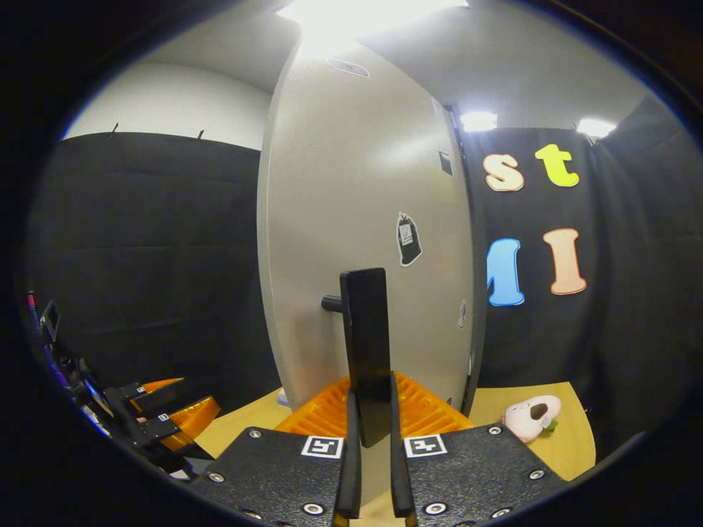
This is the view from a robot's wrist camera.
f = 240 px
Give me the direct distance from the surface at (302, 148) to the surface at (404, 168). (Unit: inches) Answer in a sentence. A string stretched from the surface at (302, 148) to the surface at (404, 168) would measure 4.9 inches.
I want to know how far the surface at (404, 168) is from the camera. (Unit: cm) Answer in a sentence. The surface at (404, 168) is at a depth of 22.0 centimeters.
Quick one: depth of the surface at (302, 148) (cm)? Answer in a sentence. The range from the camera to the surface at (302, 148) is 13.5 centimeters.
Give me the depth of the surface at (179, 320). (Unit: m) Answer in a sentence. Measured from the camera, the surface at (179, 320) is 0.781 meters away.
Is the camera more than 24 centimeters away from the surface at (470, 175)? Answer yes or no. yes
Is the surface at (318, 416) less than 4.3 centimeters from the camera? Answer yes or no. no
